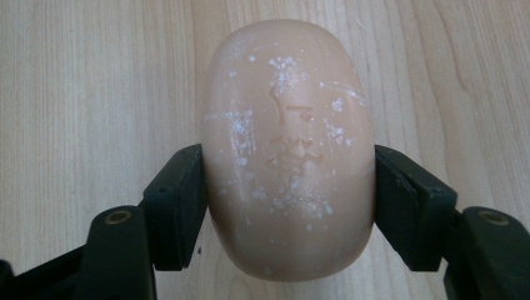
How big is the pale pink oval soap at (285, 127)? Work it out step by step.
True span: about 7.6 cm
Endpoints: (274, 20), (302, 278)
Span in the image = sqrt((302 - 274)^2 + (278 - 20)^2) = 260 px
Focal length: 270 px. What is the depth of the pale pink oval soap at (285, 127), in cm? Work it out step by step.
Distance = focal length * true span / span in the image = 270 * 7.6 / 260 = 7.9 cm
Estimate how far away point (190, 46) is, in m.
0.146
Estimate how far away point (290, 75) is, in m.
0.075
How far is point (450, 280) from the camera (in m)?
0.066
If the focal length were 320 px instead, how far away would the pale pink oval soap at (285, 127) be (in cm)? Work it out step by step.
Distance = focal length * true span / span in the image = 320 * 7.6 / 260 = 9.4 cm
